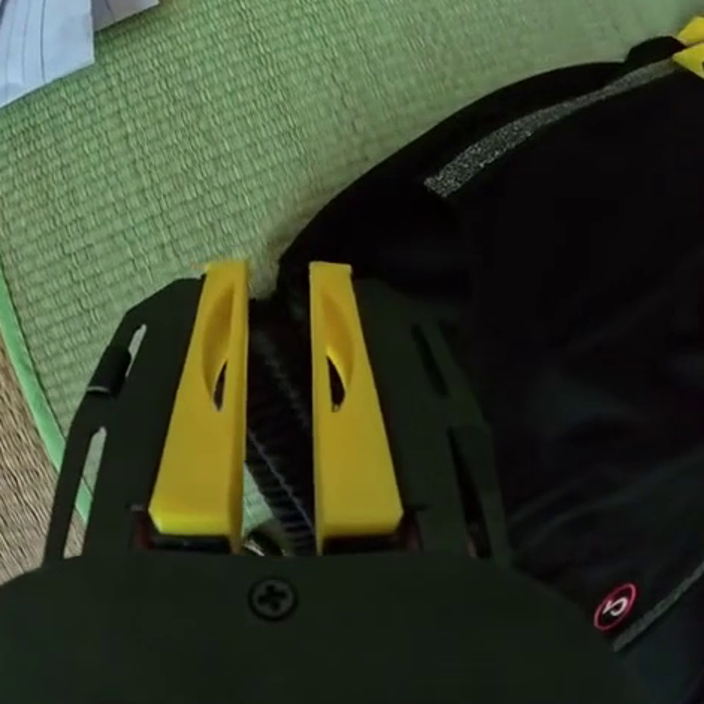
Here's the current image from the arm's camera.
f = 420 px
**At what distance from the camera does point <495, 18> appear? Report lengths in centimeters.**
About 16.6 cm.

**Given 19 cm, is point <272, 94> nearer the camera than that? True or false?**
True.

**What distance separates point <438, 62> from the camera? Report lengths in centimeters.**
About 16.3 cm.

